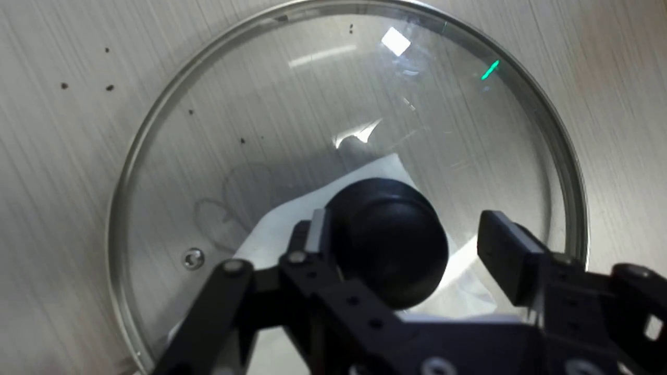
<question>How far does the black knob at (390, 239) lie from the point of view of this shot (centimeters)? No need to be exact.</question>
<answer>Relative to the camera, the black knob at (390, 239) sits at a depth of 15 centimeters.</answer>
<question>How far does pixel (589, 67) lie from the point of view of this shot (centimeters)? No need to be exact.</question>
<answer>Relative to the camera, pixel (589, 67) sits at a depth of 23 centimeters.</answer>
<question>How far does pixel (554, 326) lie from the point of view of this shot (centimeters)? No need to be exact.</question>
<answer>Relative to the camera, pixel (554, 326) sits at a depth of 8 centimeters.</answer>
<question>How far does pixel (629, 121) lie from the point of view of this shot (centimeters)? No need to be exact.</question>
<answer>Relative to the camera, pixel (629, 121) sits at a depth of 23 centimeters.</answer>
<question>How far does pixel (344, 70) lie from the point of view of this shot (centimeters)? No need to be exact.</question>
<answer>Relative to the camera, pixel (344, 70) sits at a depth of 21 centimeters.</answer>
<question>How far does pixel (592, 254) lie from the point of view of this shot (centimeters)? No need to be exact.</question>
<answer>Relative to the camera, pixel (592, 254) sits at a depth of 24 centimeters.</answer>
